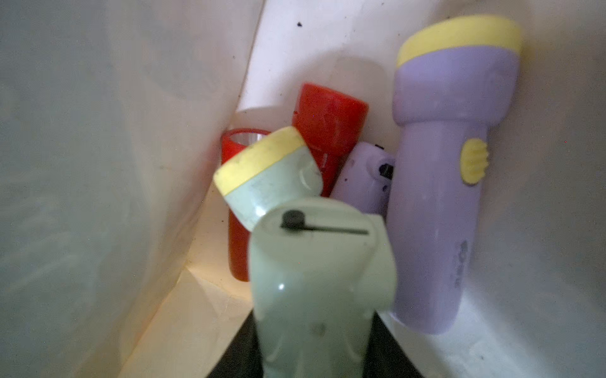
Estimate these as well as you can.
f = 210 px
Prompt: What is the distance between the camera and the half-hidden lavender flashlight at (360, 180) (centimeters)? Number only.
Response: 12

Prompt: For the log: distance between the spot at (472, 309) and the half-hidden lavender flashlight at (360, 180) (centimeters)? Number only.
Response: 10

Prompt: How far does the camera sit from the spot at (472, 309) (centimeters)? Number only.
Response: 13

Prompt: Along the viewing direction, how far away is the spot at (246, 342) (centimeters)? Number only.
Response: 7

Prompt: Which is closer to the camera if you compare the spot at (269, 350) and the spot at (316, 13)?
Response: spot at (269, 350)

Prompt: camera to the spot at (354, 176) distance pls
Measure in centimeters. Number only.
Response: 13

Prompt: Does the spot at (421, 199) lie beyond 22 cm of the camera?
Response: no

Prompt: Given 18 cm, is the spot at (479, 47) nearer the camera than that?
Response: yes

